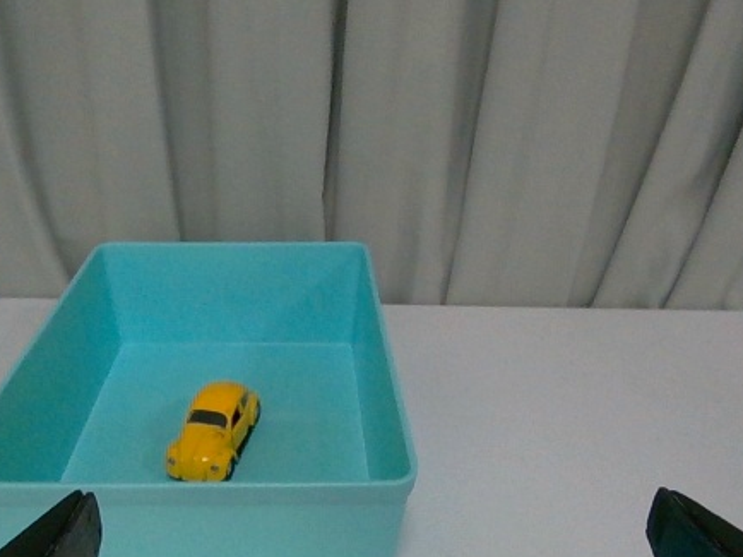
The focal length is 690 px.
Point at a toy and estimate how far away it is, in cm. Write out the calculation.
Position in the image: (225, 410)
Endpoints: (185, 420), (242, 448)
Size in the image = sqrt((242 - 185)^2 + (448 - 420)^2) = 64 px
True size ≈ 4.4 cm
Distance from the camera = focal length * true size / size in the image = 690 * 4.4 / 64 = 47.4 cm
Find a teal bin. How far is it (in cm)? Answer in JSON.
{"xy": [156, 321], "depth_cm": 61.4}
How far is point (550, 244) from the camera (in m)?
0.601
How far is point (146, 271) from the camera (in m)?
0.592
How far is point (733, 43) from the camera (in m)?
0.526
